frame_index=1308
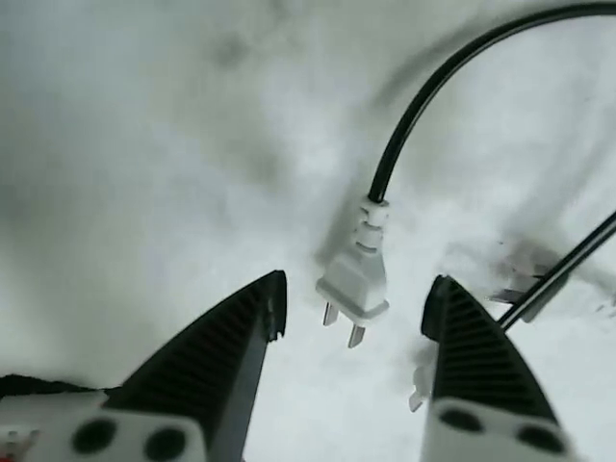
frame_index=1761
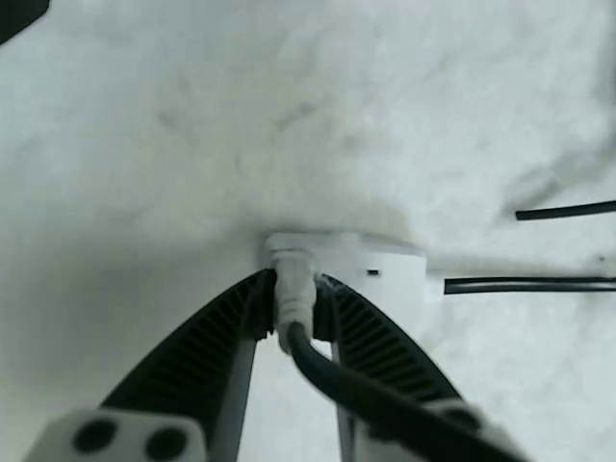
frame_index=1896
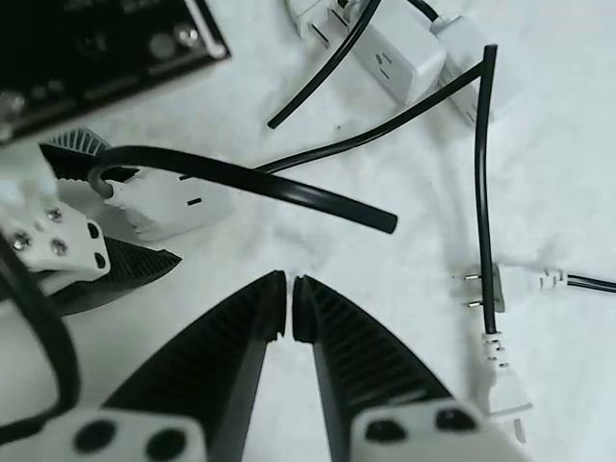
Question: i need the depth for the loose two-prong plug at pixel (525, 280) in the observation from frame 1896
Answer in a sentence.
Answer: The camera is 21 cm from the loose two-prong plug at pixel (525, 280) in the observation from frame 1896.

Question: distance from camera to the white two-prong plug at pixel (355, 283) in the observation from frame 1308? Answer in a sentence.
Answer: It's about 14 cm away.

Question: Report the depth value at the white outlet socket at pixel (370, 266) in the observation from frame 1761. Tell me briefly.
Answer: 14 cm, roughly.

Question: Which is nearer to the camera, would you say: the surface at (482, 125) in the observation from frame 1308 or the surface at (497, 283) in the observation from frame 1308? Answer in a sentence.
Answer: That would be the surface at (482, 125) in the observation from frame 1308.

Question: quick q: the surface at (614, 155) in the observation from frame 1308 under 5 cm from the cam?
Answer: no

